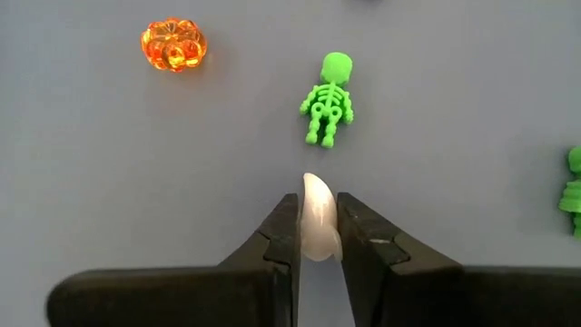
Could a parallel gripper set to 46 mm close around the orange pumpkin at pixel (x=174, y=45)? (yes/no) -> yes
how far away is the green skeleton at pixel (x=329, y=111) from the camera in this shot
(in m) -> 0.108 m
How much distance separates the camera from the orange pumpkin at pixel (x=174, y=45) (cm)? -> 10.9 cm
